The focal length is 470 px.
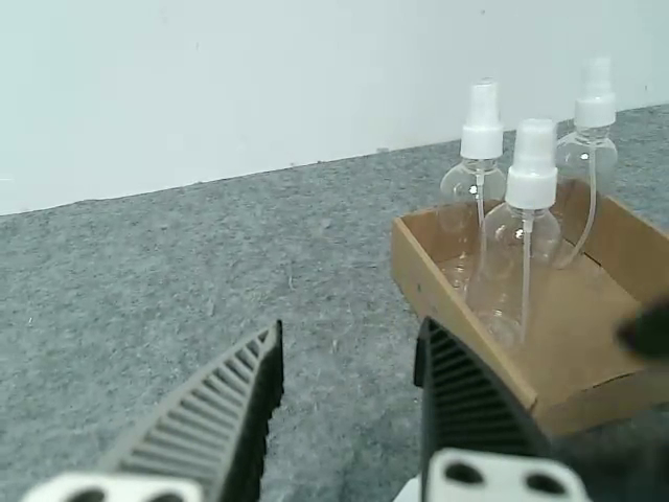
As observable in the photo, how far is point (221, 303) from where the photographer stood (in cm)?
30.1

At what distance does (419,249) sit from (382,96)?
0.735 feet

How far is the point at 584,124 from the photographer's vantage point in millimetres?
275

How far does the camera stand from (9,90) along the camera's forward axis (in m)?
0.36

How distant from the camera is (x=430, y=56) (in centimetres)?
43.0

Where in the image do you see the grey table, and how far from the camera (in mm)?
(158, 271), 327 mm

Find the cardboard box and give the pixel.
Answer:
(460, 335)

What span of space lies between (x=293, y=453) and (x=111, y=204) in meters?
0.27

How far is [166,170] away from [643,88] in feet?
1.63

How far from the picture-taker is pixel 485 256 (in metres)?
0.25

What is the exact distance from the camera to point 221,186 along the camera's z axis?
0.41 metres

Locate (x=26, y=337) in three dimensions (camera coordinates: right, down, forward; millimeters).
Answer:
(-187, 50, 288)

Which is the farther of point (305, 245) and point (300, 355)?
point (305, 245)

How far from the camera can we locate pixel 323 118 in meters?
0.43

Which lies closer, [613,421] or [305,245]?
[613,421]

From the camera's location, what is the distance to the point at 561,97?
0.49m

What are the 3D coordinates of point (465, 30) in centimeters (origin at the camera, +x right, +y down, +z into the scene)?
(11.8, -20.2, 42.5)

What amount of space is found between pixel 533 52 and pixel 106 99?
0.39 m
